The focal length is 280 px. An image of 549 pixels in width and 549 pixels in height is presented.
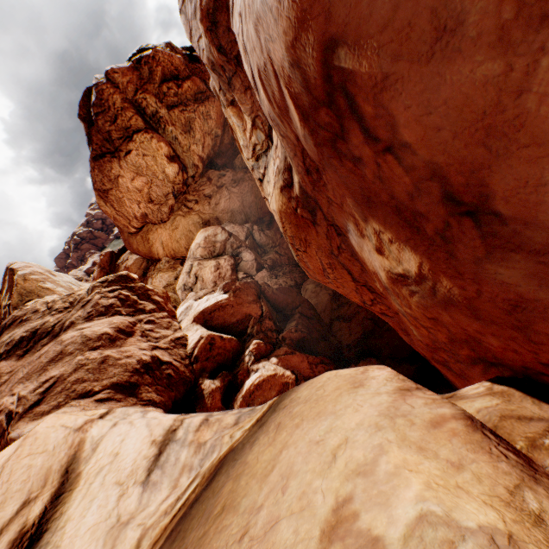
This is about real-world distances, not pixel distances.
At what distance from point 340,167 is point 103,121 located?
3512 cm

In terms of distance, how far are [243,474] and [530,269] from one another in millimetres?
4282

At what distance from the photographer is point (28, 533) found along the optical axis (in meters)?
3.39

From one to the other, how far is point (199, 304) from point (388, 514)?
21.1 metres

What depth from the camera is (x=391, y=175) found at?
4657 mm

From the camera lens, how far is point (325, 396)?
303 cm

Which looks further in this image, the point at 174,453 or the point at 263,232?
the point at 263,232

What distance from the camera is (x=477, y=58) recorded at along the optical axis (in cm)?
250

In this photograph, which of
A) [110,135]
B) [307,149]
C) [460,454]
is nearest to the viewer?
[460,454]

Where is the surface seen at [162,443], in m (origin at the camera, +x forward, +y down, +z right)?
(3.90, 2.38, -1.58)

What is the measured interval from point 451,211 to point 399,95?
1.94 metres

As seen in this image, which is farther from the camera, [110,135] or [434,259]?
[110,135]

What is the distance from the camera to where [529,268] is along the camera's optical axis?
3.67m

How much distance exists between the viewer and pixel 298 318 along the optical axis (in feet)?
76.7

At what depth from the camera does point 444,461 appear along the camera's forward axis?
68.4 inches

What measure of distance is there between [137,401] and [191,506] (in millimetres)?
13963

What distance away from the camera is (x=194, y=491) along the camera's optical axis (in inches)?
113

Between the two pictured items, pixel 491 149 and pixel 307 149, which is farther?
pixel 307 149

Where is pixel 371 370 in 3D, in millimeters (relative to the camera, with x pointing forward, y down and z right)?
(3422, 1193, 1202)

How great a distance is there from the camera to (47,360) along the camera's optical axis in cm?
1604

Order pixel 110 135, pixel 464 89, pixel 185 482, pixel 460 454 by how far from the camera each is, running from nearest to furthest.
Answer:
pixel 460 454
pixel 464 89
pixel 185 482
pixel 110 135

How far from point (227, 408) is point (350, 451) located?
1634 centimetres

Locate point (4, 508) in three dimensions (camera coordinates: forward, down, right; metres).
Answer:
(3.71, 3.15, -3.63)
